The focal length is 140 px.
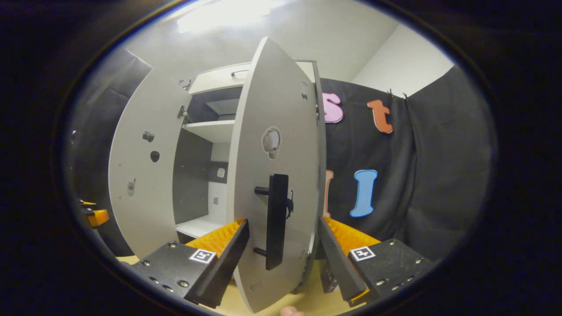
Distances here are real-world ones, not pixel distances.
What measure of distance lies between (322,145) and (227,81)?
44.4 cm

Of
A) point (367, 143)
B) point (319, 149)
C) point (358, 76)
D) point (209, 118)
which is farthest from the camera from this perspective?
point (358, 76)

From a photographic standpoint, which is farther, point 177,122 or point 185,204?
point 185,204

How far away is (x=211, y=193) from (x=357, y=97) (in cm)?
114.7

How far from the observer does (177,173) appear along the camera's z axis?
45.3 centimetres

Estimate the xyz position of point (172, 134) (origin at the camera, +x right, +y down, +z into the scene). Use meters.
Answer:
(-0.386, -0.107, 0.380)

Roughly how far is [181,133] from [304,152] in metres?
0.497

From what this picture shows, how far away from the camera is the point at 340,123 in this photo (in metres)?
0.776

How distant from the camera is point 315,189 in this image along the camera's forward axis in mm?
368

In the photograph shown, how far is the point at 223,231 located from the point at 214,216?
65.2 cm

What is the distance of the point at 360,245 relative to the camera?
0.253 feet

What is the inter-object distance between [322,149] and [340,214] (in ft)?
1.925

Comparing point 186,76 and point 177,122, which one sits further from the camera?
point 186,76

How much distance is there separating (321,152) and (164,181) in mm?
521

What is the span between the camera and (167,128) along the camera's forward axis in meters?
0.348

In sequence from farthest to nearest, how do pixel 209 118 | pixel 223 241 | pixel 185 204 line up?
pixel 209 118
pixel 185 204
pixel 223 241

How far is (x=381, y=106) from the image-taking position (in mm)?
748

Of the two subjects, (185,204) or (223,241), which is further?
(185,204)

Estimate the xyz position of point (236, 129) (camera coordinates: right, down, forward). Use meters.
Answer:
(-0.055, -0.044, 0.162)

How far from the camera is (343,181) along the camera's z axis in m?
0.750

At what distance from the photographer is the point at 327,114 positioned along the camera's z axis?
77.7 cm

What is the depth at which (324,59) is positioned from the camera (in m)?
1.449

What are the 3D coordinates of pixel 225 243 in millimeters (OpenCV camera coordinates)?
(-46, 77, 91)
